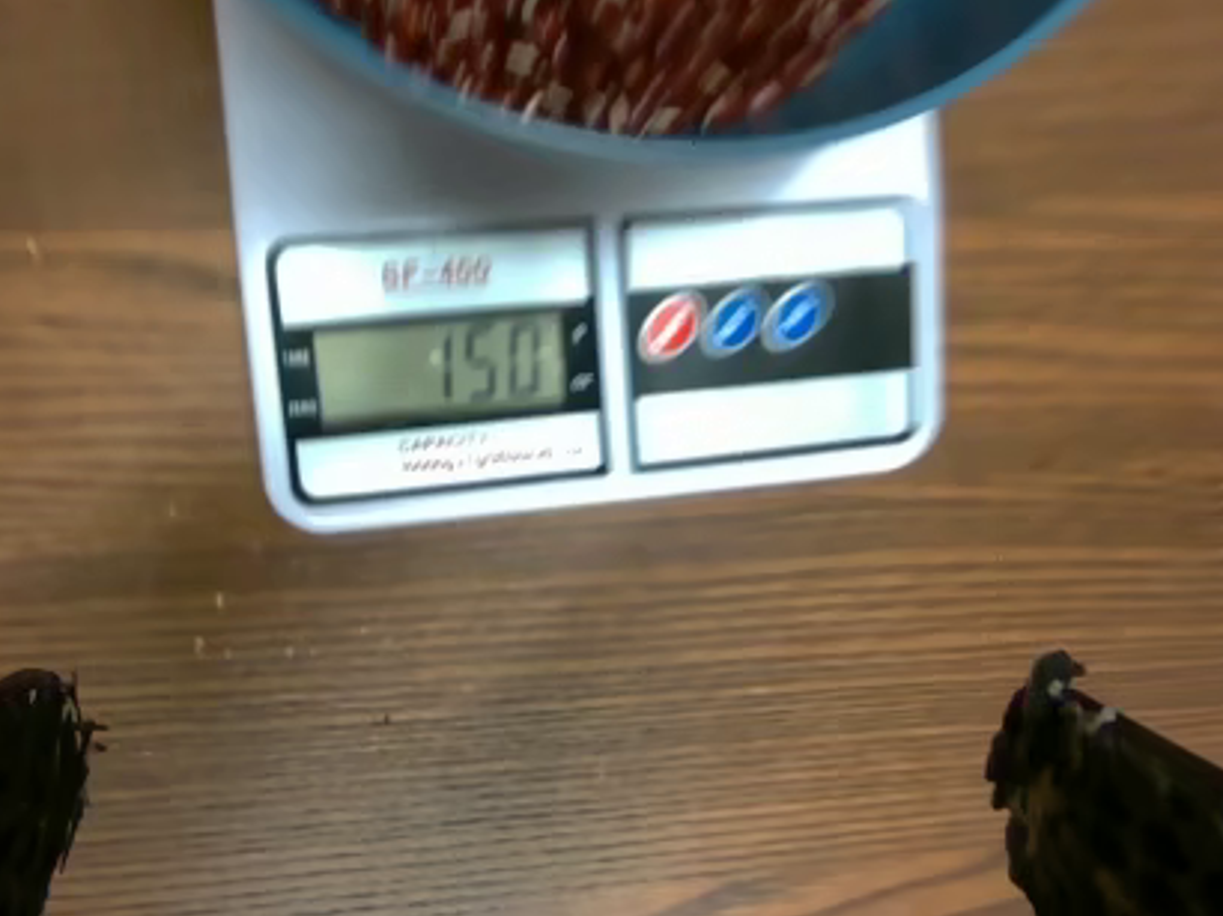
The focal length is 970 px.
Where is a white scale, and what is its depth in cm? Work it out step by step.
Location: (562, 329)
Edges: (240, 256), (938, 194)
Size in pixels = sqrt((938 - 240)^2 + (256 - 194)^2) = 701 px
Actual size: about 15.5 cm
Depth = focal length * actual size / size in pixels = 970 * 15.5 / 701 = 21.4 cm
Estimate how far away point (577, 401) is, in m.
0.214
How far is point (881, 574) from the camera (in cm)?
24.1
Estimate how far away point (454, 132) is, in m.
0.204
